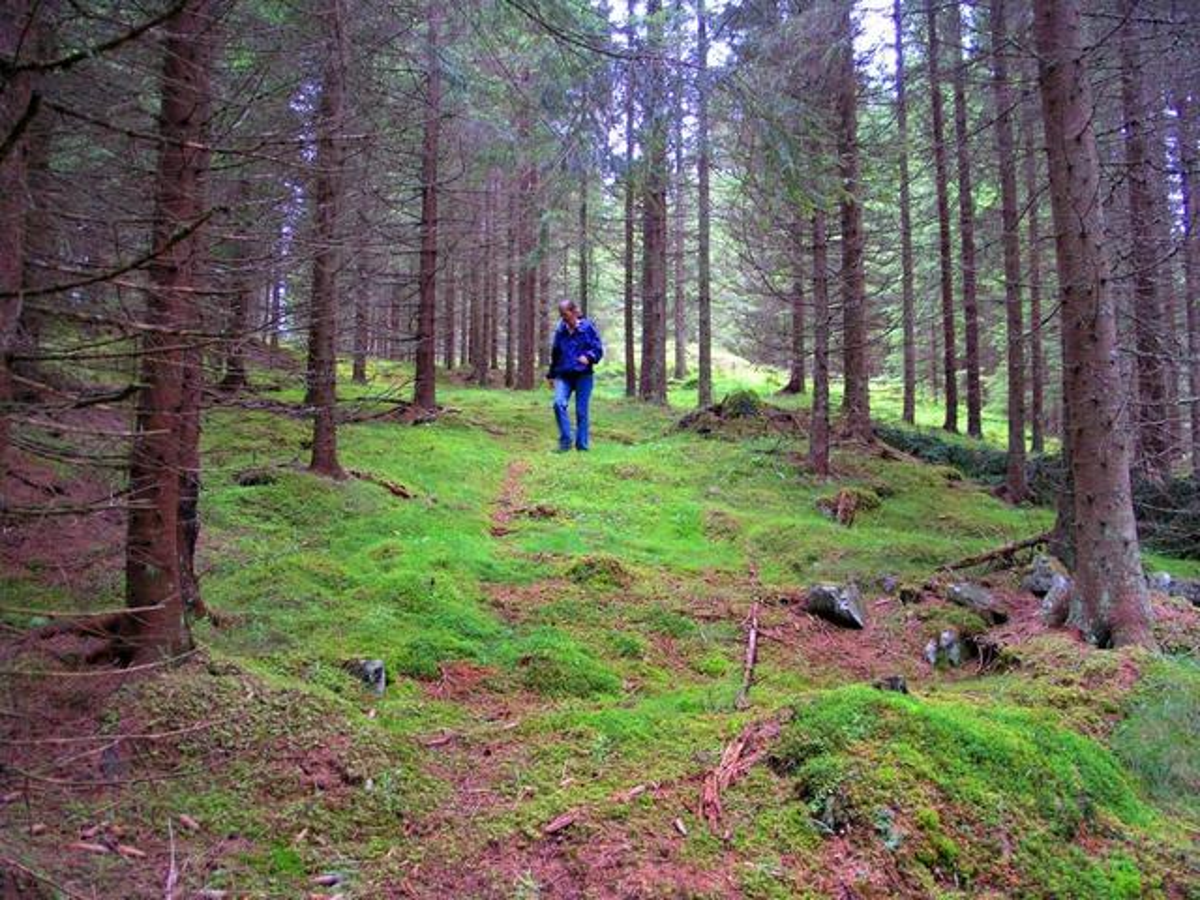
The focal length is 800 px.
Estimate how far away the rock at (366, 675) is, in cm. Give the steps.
Edges: (344, 661), (384, 693)
True size ≈ 29.4 cm
Size in pixels = √((384 - 344)² + (693 - 661)²) = 51 px
Depth = focal length · true size / size in pixels = 800 · 29.4 / 51 = 461.2 cm
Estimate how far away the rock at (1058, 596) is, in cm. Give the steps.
Edges: (1059, 574), (1054, 626)
True size ≈ 38.0 cm
Size in pixels = √((1059 - 1054)² + (626 - 574)²) = 52 px
Depth = focal length · true size / size in pixels = 800 · 38.0 / 52 = 584.6 cm
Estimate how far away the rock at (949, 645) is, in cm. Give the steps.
Edges: (923, 651), (969, 651)
True size ≈ 33.7 cm
Size in pixels = 969 - 923 = 46 px
Depth = focal length · true size / size in pixels = 800 · 33.7 / 46 = 586.1 cm
